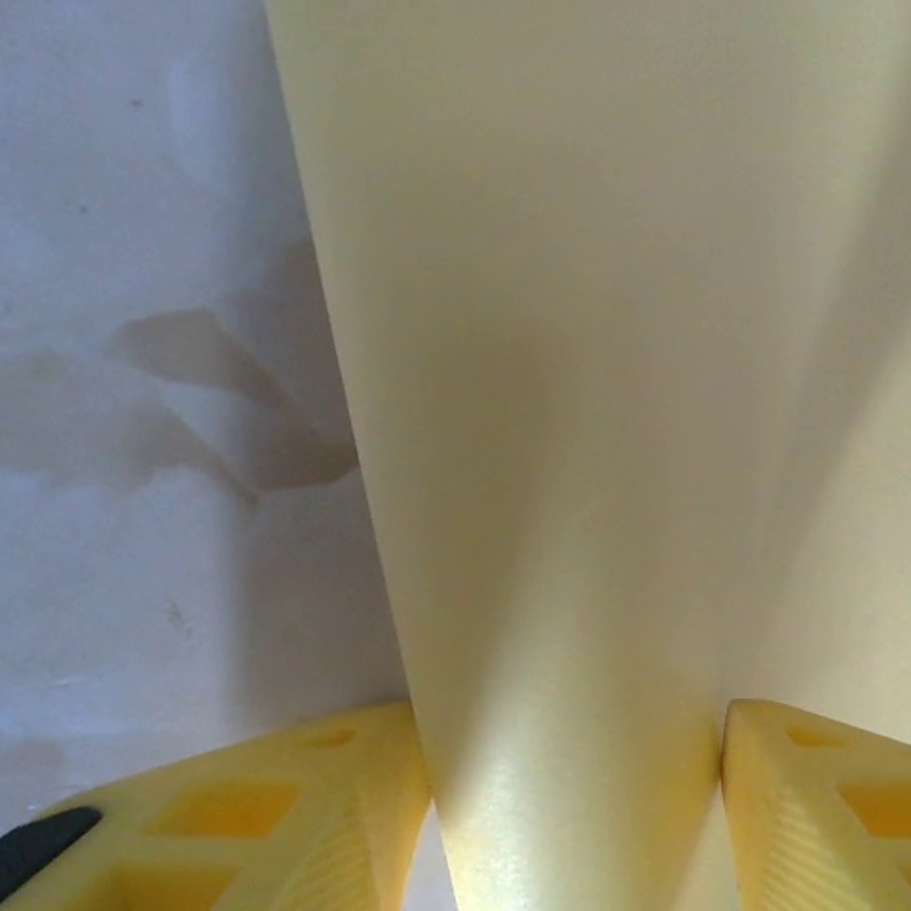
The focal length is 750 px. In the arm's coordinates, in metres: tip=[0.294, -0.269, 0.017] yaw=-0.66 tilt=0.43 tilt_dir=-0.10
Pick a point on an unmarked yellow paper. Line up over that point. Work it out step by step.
Unmarked yellow paper: pixel (653, 251)
Where the gripper would land: (569, 734)
Offset right in the image ≈ 0.010 m
Offset up in the image ≈ 0.059 m
Image right, in the arm's axes = (cos(yaw), sin(yaw)) = (cos(-0.66), sin(-0.66)) = (0.790, -0.613)
Image up, in the arm's axes = (-sin(yaw), cos(yaw)) = (0.613, 0.790)
Move = offset right × image right + offset up × image up = 0.010 × (0.790, -0.613) + 0.059 × (0.613, 0.790) = (0.044, 0.040) m
Goal = tip + move = (0.294, -0.269) + (0.044, 0.040) = (0.338, -0.229) m
Length of the move = √(0.044² + 0.040²) = 0.059 m
Already lined up (within 0.02 m)? 0.059 ≥ 0.02, so no
